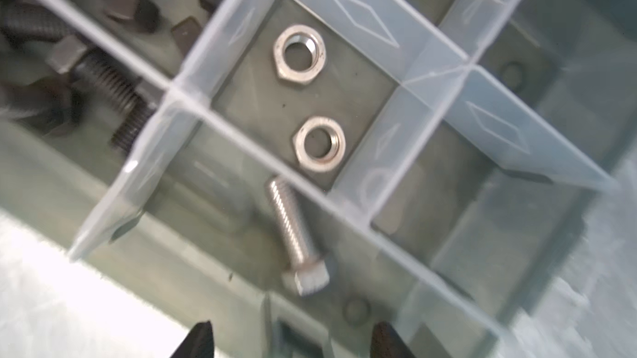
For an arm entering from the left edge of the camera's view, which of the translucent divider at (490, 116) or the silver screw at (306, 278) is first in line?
The silver screw
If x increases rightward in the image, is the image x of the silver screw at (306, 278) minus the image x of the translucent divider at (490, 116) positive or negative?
Negative
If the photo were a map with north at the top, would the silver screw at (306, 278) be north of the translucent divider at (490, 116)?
No
